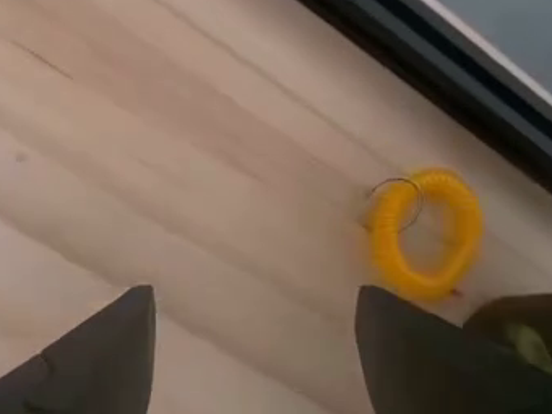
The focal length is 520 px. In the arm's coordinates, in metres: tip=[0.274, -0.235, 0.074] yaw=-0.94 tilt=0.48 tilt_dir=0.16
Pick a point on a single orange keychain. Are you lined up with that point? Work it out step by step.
Single orange keychain: pixel (426, 232)
Where the gripper would land: (188, 283)
Gap right in the picture: about 0.099 m
Gap up in the picture: about 0.020 m
Picture right, in the arm's axes = (cos(yaw), sin(yaw)) = (cos(-0.94), sin(-0.94)) = (0.590, -0.808)
Picture up, in the arm's axes = (-sin(yaw), cos(yaw)) = (0.808, 0.590)
Move = gap right * picture right + gap up * picture up = 0.099 * (0.590, -0.808) + 0.020 * (0.808, 0.590) = (0.075, -0.068) m
Goal = tip + move = (0.274, -0.235) + (0.075, -0.068) = (0.349, -0.303) m
Distance to move = sqrt(0.075^2 + (-0.068)^2) = 0.101 m
Lined up (within 0.02 m)? 0.101 >= 0.02, so no
